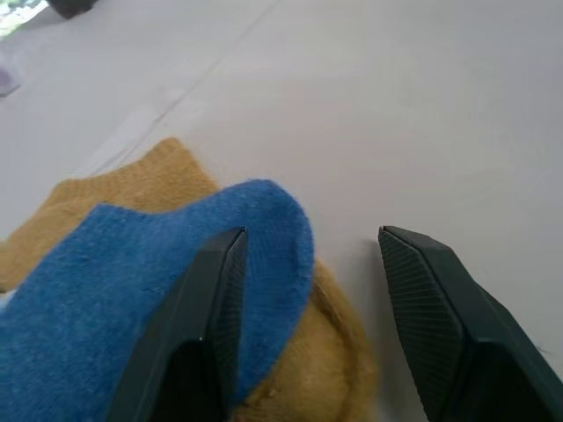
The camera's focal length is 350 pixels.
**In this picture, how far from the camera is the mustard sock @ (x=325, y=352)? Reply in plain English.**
8.6 cm from the camera.

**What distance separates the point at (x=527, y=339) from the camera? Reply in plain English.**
Approximately 6.1 cm.

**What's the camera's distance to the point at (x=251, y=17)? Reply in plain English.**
It's roughly 23.2 cm from the lens.

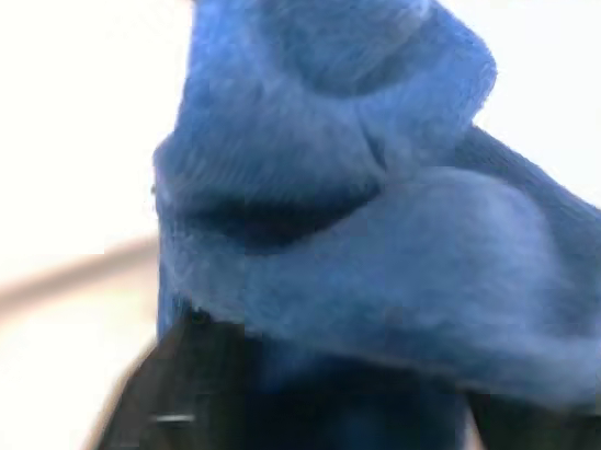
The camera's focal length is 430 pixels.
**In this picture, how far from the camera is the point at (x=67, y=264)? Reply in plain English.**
10.6 cm from the camera.

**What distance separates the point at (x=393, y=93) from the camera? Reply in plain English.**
Approximately 6.2 cm.

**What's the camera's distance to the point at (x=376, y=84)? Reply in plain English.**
It's roughly 6.2 cm from the lens.

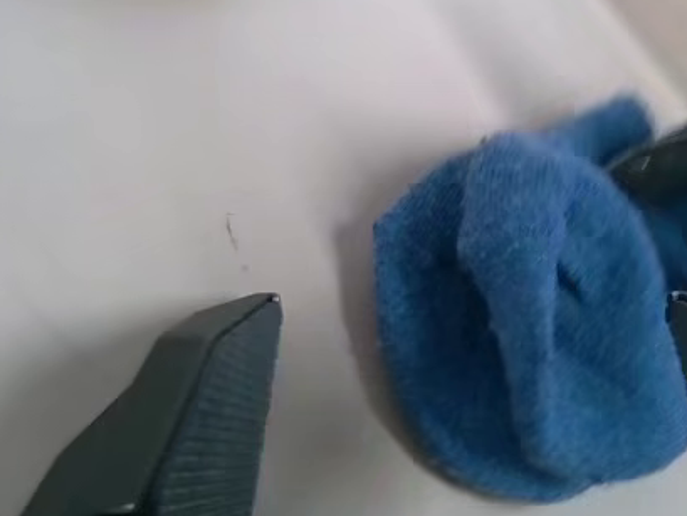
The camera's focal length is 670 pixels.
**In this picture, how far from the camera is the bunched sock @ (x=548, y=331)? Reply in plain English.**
11.1 cm from the camera.

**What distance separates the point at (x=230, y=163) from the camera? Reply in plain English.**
Approximately 11.4 cm.

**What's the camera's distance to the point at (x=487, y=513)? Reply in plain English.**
It's roughly 10.9 cm from the lens.

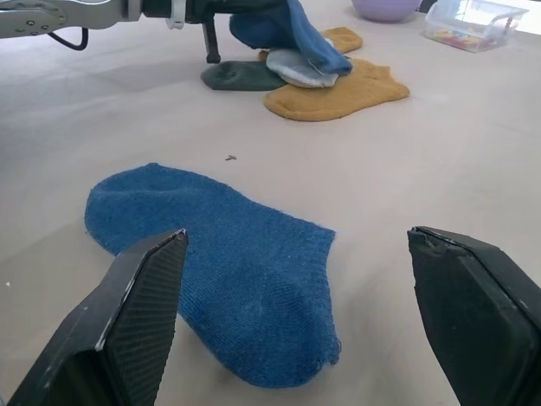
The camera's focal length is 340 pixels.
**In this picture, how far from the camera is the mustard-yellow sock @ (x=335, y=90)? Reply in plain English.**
32.9 cm from the camera.

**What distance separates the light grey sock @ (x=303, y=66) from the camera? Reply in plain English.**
Approximately 33.2 cm.

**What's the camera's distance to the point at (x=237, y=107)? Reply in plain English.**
It's roughly 31.4 cm from the lens.

